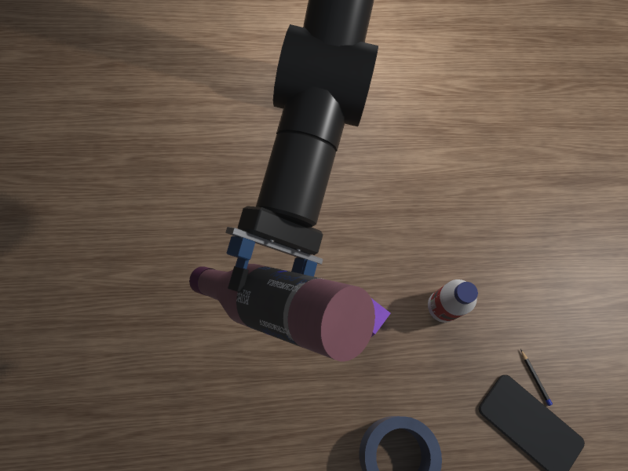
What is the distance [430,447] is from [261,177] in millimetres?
488

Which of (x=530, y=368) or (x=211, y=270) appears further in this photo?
(x=530, y=368)

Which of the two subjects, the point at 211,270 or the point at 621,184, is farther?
the point at 621,184

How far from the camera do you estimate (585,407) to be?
0.831 metres

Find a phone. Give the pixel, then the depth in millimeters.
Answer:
(531, 425), 807 millimeters

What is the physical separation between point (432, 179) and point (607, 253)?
31.9 centimetres

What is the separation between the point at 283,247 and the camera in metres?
0.515

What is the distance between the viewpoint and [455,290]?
2.515 ft

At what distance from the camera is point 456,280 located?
31.27 inches

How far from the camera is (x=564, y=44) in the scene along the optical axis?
41.10 inches

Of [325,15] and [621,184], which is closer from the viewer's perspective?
[325,15]

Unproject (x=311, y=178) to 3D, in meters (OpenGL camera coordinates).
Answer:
(-0.003, 0.053, -0.499)

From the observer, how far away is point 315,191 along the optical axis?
50.4 cm

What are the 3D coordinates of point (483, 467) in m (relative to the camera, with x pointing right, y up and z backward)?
(0.247, -0.339, -0.791)

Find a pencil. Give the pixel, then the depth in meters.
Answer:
(537, 379), 0.831 meters

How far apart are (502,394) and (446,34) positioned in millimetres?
658

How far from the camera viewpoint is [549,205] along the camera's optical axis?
3.062 ft

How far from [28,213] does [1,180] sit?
7.3cm

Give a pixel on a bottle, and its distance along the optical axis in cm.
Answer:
(295, 308), 43.0 cm

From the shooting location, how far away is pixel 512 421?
807 millimetres
